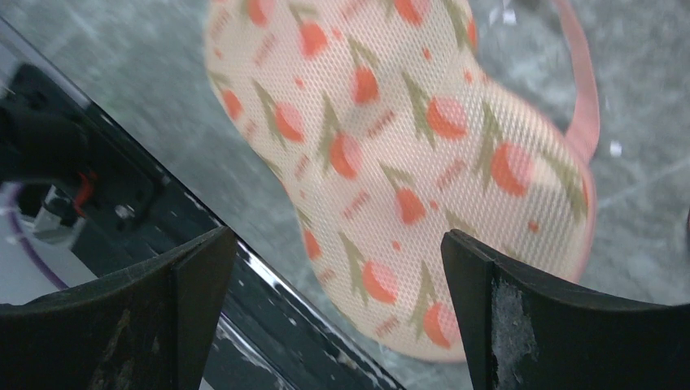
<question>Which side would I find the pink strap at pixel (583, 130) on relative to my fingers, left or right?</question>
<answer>Right</answer>
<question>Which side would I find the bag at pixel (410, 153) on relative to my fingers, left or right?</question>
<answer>Right</answer>
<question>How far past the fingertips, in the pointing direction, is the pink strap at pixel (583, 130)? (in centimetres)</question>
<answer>~9.9 centimetres</answer>
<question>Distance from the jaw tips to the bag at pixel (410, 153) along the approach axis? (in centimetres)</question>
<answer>~6.7 centimetres</answer>
